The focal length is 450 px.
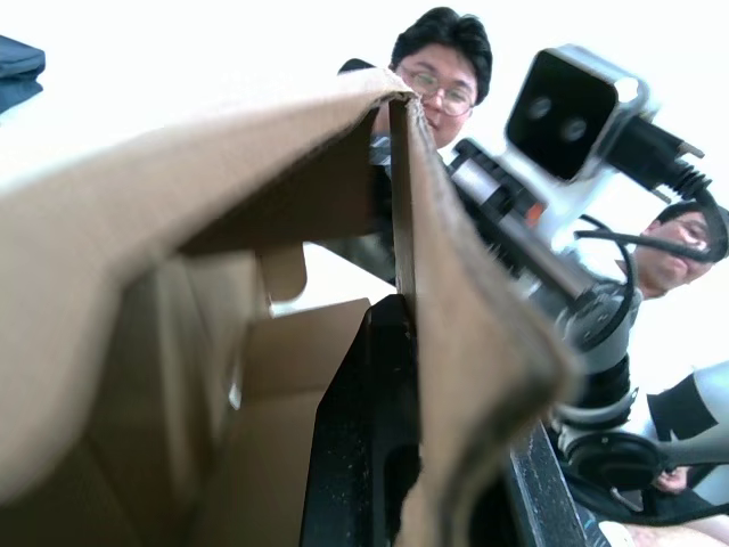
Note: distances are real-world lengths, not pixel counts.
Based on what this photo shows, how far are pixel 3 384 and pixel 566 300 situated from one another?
16.2 centimetres

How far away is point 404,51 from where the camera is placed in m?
0.868

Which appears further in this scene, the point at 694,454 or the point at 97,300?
the point at 694,454

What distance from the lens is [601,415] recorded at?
298 millimetres

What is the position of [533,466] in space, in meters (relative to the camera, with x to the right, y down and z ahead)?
(0.024, 0.027, 0.062)

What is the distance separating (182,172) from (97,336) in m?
0.030

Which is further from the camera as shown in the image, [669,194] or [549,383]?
[669,194]

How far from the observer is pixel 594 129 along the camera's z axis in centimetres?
15.3

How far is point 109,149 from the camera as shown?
7.6cm

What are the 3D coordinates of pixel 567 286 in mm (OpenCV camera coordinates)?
(74, 6, 162)

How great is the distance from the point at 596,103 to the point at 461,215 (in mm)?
114

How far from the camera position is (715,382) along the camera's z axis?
31.4 cm

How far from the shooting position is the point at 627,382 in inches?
11.35

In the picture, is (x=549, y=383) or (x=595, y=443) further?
(x=595, y=443)

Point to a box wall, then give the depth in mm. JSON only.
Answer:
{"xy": [457, 318], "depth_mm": 60}

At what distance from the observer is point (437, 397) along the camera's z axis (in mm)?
61

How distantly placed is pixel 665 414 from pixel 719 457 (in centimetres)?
4.0

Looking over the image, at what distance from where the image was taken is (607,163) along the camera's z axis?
0.537 feet
